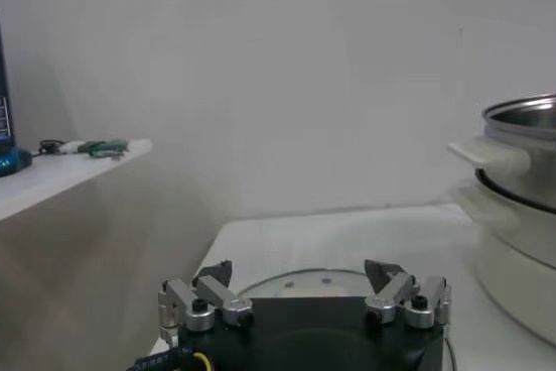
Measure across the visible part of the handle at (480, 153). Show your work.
True span ~ 8.7 cm
Edges: (448, 144), (528, 168)
Span in the image = sqrt((528 - 448)**2 + (168 - 144)**2) = 84 px
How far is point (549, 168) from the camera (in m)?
0.28
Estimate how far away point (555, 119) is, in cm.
43.1
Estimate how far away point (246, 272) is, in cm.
53.3
